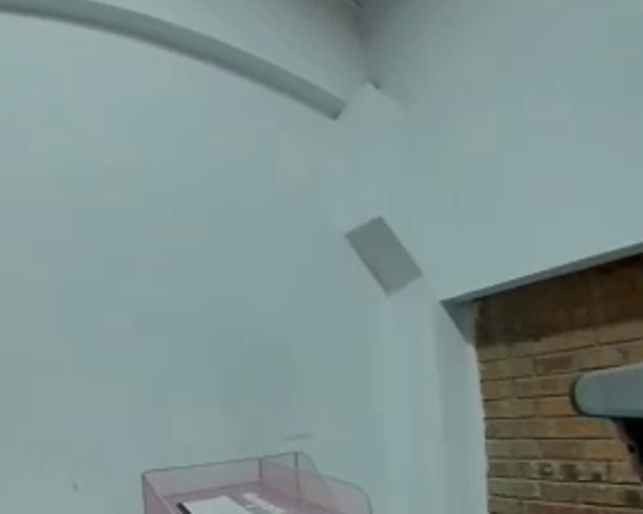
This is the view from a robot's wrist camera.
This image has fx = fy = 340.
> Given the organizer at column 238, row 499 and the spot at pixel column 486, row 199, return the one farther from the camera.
The spot at pixel column 486, row 199, by depth.
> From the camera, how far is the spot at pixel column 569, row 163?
That's 75.7 centimetres.
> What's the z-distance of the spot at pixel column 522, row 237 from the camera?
Depth: 80.8 centimetres.
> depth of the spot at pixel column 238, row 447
That's 59.0 centimetres.
